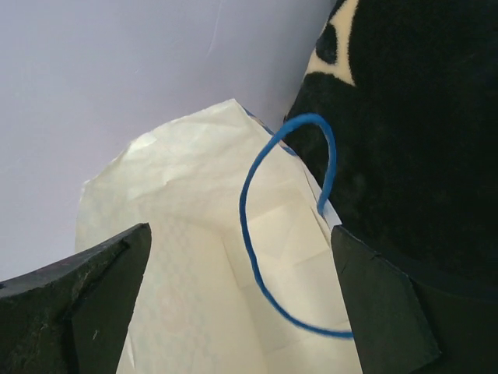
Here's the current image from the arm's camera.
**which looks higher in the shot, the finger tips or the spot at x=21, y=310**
In the shot, the finger tips appear higher than the spot at x=21, y=310.

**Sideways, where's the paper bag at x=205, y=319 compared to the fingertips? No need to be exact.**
Estimate: 5 centimetres to the left.

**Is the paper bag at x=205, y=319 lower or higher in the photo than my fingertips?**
The paper bag at x=205, y=319 is lower in the photo.

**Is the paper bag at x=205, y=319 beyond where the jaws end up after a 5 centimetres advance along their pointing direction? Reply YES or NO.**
NO.

